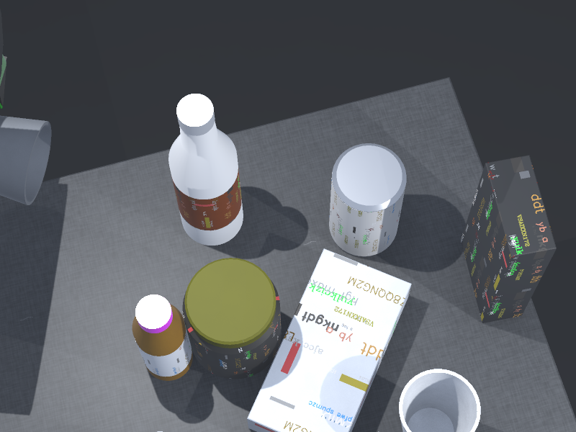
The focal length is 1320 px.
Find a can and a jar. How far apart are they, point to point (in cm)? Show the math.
Can: at (366, 199), depth ≈ 115.1 cm
Jar: at (232, 318), depth ≈ 112.6 cm
Gap across the image ≈ 15.5 cm
Depth gap = 115.1 − 112.6 = 2.5 cm
Distance = √(gap across the image² + depth gap²) = √(15.5² + 2.5²) = 15.7 cm
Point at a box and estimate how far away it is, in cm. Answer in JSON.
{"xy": [507, 238], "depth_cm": 107.2}
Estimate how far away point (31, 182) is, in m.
1.232
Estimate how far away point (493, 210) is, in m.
1.100
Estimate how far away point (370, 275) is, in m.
1.212
